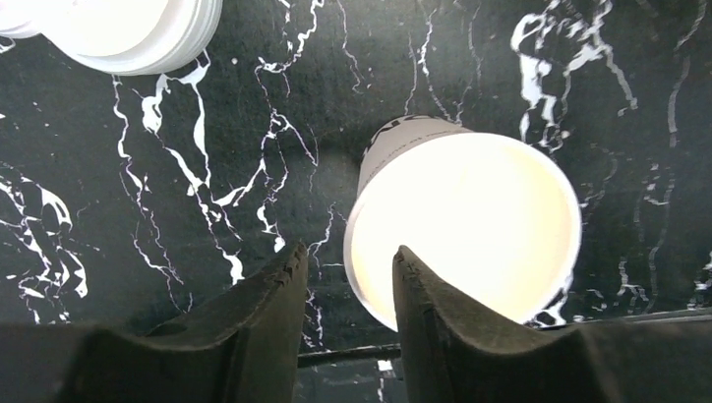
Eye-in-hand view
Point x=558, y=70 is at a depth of 24.4cm.
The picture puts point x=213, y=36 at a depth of 22.9cm.
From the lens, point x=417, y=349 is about 9.0cm away.
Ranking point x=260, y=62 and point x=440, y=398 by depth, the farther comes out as point x=260, y=62.
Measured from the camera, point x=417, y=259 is 12.3cm away.
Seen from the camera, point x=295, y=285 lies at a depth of 12.1cm.
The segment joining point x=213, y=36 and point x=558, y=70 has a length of 19.4cm.
